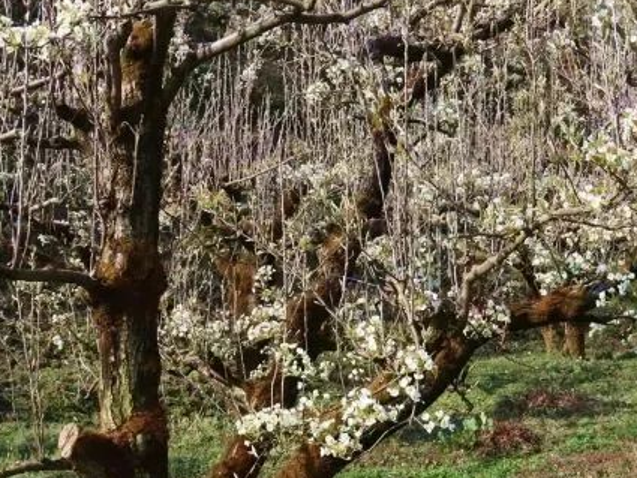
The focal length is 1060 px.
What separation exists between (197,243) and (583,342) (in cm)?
1076

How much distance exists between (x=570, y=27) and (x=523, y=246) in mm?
2656

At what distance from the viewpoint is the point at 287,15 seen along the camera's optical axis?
20.6 feet

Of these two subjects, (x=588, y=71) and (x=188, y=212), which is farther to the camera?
(x=188, y=212)

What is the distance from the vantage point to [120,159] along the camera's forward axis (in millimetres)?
6933

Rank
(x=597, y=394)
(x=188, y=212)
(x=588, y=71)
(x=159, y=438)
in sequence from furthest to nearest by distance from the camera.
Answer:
(x=597, y=394) → (x=188, y=212) → (x=588, y=71) → (x=159, y=438)

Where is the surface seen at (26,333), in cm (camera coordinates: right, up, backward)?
(-328, -106, -1199)

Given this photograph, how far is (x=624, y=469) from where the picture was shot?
13048 millimetres

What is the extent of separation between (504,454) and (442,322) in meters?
7.24

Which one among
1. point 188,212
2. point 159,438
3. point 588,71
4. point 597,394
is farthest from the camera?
point 597,394

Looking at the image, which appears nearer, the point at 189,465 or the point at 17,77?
the point at 17,77

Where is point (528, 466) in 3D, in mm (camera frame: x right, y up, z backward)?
(2700, -2927, -13551)

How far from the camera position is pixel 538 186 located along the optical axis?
27.6 ft

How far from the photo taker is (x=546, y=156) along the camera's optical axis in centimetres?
979

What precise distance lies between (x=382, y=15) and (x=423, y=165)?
2707 millimetres

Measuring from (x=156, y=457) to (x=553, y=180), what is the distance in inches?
150

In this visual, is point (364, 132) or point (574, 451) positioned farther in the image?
point (574, 451)

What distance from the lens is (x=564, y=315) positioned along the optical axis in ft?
29.9

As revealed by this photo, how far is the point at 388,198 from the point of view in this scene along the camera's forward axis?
9458mm

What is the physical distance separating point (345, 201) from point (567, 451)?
7.10m

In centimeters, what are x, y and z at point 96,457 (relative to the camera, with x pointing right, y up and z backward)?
(-135, -133, -649)

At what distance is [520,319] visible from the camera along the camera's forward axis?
8780mm

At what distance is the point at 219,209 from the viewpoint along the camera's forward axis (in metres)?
11.0
